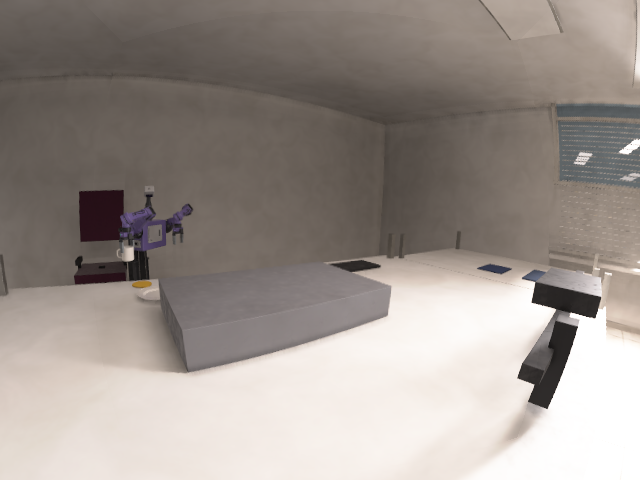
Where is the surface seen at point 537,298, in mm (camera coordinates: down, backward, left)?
(260, -1032, -968)

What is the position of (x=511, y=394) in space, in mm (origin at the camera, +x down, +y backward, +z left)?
(558, -792, -691)

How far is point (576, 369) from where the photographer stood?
842 mm

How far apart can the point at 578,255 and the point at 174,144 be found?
6.142 m

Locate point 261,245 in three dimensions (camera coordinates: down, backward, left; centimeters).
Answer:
(9.1, -479.1, 97.3)

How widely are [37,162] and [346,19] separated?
4200 mm

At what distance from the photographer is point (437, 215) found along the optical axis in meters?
5.218

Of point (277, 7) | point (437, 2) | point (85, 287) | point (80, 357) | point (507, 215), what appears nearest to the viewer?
point (80, 357)

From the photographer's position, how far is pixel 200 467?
51.6 centimetres

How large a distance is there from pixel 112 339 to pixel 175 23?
2.836 metres

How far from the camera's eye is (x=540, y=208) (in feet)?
11.787

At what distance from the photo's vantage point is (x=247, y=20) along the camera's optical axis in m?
2.213

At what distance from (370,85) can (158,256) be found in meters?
4.010

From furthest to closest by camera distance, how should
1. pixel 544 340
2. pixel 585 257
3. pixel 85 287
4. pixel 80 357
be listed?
pixel 585 257
pixel 85 287
pixel 80 357
pixel 544 340

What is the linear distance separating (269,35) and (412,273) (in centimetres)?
283.9

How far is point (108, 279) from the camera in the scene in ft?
8.432

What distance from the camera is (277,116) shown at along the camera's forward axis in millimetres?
4599

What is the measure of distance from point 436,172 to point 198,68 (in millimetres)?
4434

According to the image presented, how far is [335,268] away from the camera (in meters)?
1.890

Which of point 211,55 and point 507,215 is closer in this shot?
point 211,55

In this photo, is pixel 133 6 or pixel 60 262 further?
pixel 60 262

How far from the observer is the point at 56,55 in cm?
194.4

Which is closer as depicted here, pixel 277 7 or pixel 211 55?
pixel 277 7
